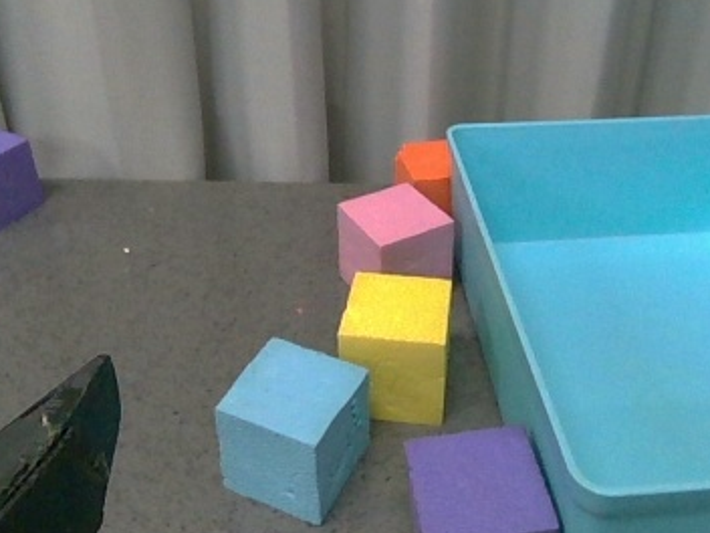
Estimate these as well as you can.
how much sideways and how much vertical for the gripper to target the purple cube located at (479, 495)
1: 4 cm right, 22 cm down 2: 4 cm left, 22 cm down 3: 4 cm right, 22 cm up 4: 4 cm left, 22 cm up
1

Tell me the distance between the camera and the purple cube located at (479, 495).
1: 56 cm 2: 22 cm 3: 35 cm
3

